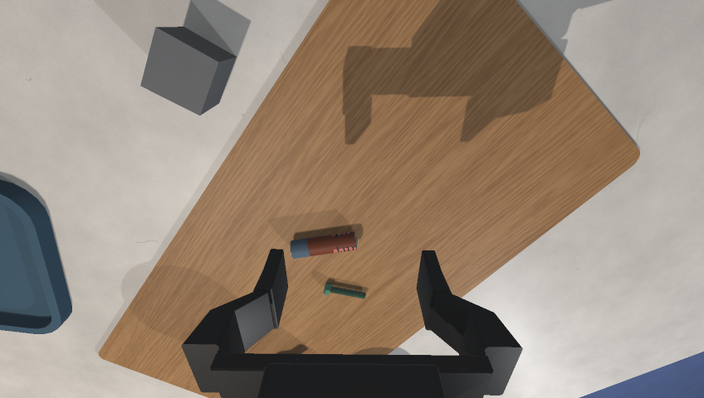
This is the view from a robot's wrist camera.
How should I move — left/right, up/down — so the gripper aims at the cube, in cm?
Left by 8.5 cm, up by 8.3 cm.
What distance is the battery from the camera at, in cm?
Approx. 23.9 cm.
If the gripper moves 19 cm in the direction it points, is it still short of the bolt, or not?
No.
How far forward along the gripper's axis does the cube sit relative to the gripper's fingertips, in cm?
Approx. 5.8 cm.
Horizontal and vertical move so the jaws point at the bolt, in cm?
Left by 0.8 cm, down by 9.8 cm.
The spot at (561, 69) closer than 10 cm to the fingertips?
No.
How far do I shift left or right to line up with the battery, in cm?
Left by 2.2 cm.
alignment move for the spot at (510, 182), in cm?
Right by 11.6 cm, up by 0.0 cm.
